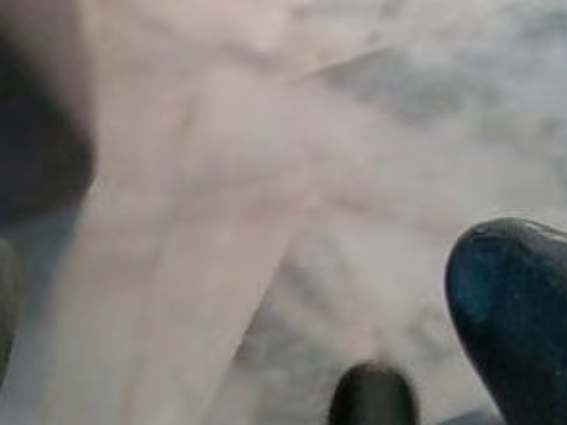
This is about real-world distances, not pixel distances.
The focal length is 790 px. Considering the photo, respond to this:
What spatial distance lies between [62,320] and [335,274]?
9.17 inches

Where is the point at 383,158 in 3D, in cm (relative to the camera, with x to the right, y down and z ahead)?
(8.2, -4.5, 66.6)

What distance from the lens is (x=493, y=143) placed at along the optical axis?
26.31 inches

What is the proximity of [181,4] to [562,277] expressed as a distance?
63.4cm

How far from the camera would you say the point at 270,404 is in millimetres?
646

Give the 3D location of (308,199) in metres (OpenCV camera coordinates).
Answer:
(0.020, -0.011, 0.662)

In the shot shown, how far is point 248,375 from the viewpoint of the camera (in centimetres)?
64.8

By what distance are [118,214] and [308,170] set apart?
16.5cm

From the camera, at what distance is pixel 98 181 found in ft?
2.17

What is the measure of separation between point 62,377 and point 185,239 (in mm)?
157

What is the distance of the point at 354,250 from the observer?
2.160ft

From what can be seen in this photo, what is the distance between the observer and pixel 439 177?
0.67m

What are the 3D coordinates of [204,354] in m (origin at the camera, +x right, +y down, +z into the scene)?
(-0.066, 0.118, 0.649)

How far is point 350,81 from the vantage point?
0.67 m

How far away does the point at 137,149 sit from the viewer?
26.15 inches

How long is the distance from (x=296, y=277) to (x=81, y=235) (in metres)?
0.19

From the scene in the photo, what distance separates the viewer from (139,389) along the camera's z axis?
2.118ft

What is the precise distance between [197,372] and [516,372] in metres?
0.58
